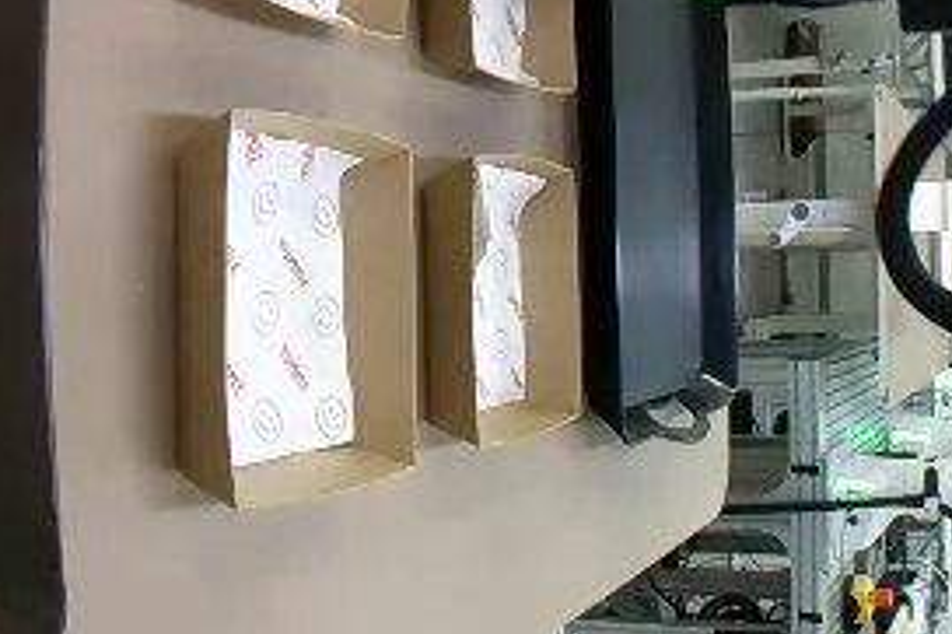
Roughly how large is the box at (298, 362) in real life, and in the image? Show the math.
Real span ~ 15.7 cm
Edge pixels: (295, 116), (301, 498)
Apparent span = sqrt((301 - 295)**2 + (498 - 116)**2) = 382 px
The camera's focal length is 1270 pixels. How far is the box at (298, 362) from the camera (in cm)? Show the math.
Distance from the camera = focal length * real span / apparent span = 1270 * 15.7 / 382 = 52.2 cm
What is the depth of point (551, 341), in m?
0.755
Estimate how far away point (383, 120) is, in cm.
59.0
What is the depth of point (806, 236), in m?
2.837
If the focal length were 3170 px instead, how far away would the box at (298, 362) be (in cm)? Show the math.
Distance from the camera = focal length * real span / apparent span = 3170 * 15.7 / 382 = 130.3 cm
